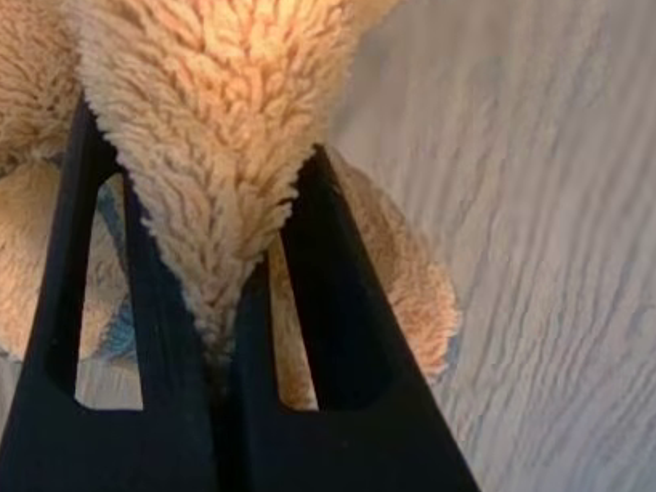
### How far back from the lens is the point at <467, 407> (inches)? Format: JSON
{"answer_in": 14.6}

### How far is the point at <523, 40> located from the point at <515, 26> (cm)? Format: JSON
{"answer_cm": 0.6}

